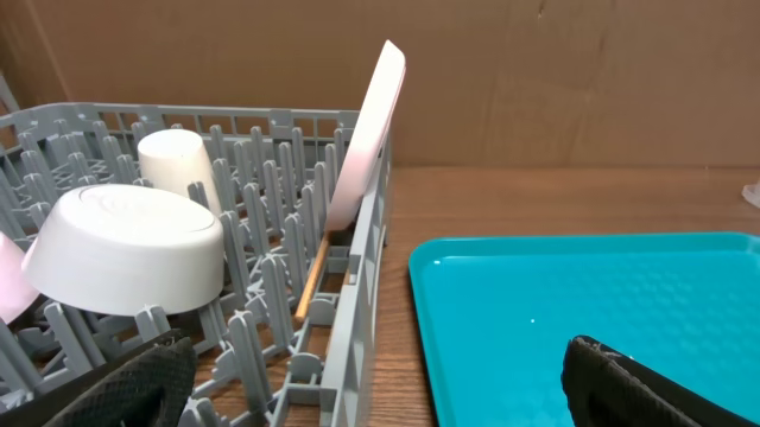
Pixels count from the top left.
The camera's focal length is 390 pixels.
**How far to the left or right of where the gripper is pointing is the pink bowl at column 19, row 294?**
245 mm to the left

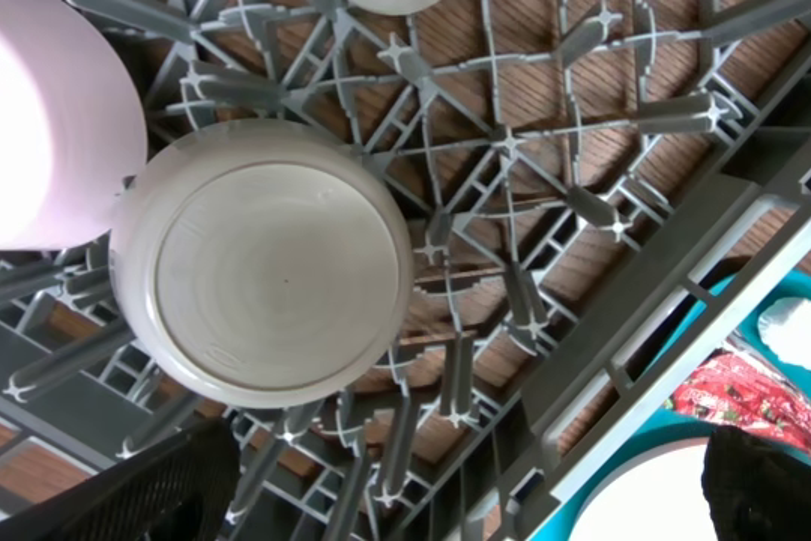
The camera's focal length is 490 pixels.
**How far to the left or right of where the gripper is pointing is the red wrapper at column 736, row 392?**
161 mm to the right

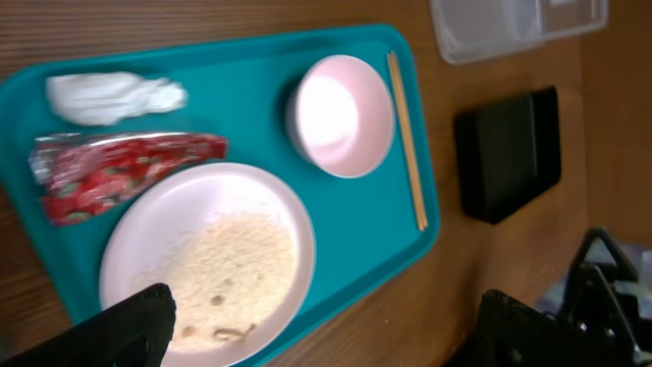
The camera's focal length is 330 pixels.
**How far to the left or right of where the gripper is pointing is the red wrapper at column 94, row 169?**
169 mm to the left

